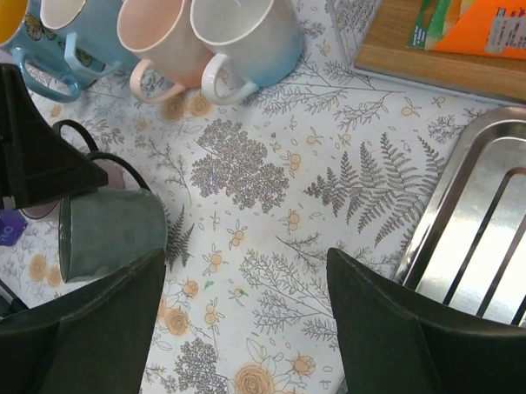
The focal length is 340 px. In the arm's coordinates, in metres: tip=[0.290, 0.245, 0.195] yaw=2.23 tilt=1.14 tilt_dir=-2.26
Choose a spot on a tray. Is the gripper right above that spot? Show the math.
Tray: at (465, 256)
Spot straight below the gripper: (334, 272)
Error right in the image ≈ 0.103 m
Error up in the image ≈ 0.010 m
Image right, in the arm's axes = (cos(yaw), sin(yaw)) = (cos(2.23), sin(2.23)) = (-0.612, 0.790)
Image up, in the arm's axes = (-sin(yaw), cos(yaw)) = (-0.790, -0.612)
Move = error right · image right + error up · image up = 0.103 · (-0.612, 0.790) + 0.010 · (-0.790, -0.612) = (-0.071, 0.075) m
New position = tip + move = (0.290, 0.245) + (-0.071, 0.075) = (0.219, 0.320) m
Length of the move = √((-0.071)² + 0.075²) = 0.103 m
Lined up (within 0.02 m)? 0.103 ≥ 0.02, so no
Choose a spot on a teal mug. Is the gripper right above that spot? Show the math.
Teal mug: at (109, 226)
Spot straight below the gripper: (334, 272)
Error right in the image ≈ -0.177 m
Error up in the image ≈ 0.040 m
Image right, in the arm's axes = (cos(yaw), sin(yaw)) = (cos(2.23), sin(2.23)) = (-0.612, 0.790)
Image up, in the arm's axes = (-sin(yaw), cos(yaw)) = (-0.790, -0.612)
Move = error right · image right + error up · image up = -0.177 · (-0.612, 0.790) + 0.040 · (-0.790, -0.612) = (0.077, -0.164) m
New position = tip + move = (0.290, 0.245) + (0.077, -0.164) = (0.367, 0.081) m
Length of the move = √(0.077² + (-0.164)²) = 0.181 m
Lined up (within 0.02 m)? 0.181 ≥ 0.02, so no
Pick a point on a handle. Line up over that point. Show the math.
Handle: at (144, 64)
Spot straight below the gripper: (334, 272)
Error right in the image ≈ -0.161 m
Error up in the image ≈ 0.206 m
Image right, in the arm's axes = (cos(yaw), sin(yaw)) = (cos(2.23), sin(2.23)) = (-0.612, 0.790)
Image up, in the arm's axes = (-sin(yaw), cos(yaw)) = (-0.790, -0.612)
Move = error right · image right + error up · image up = -0.161 · (-0.612, 0.790) + 0.206 · (-0.790, -0.612) = (-0.064, -0.253) m
New position = tip + move = (0.290, 0.245) + (-0.064, -0.253) = (0.226, -0.008) m
Length of the move = √((-0.064)² + (-0.253)²) = 0.261 m
Lined up before moving (within 0.02 m)? 0.261 ≥ 0.02, so no
